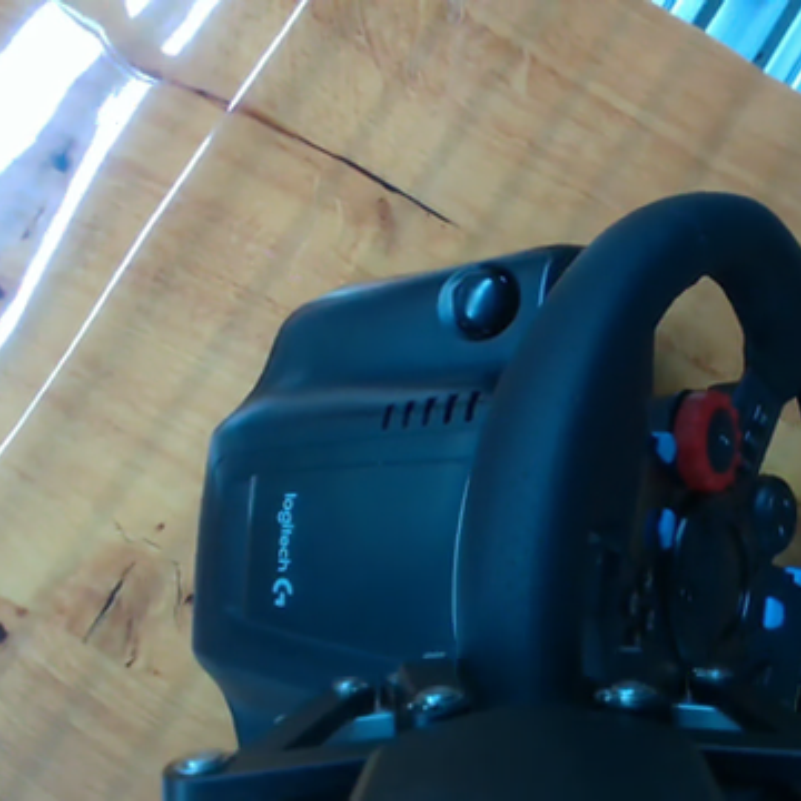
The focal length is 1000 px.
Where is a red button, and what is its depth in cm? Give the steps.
Location: (706, 414)
Edge pixels: (707, 392), (707, 490)
Size in the image = 490 - 392 = 98 px
Real size ≈ 3.3 cm
Distance = focal length · real size / size in the image = 1000 · 3.3 / 98 = 33.7 cm
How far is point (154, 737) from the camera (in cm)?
48.5
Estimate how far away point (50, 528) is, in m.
0.49
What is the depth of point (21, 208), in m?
0.50
